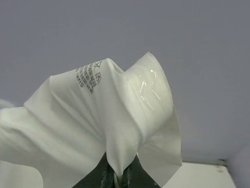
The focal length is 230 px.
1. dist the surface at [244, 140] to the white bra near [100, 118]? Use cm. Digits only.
90.5
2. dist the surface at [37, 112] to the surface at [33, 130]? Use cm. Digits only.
1.2
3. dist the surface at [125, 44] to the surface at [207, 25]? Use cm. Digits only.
18.8
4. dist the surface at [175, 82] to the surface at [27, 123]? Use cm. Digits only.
49.7
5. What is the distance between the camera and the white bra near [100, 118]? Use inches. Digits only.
5.1
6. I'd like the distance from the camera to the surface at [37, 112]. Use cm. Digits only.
15.5
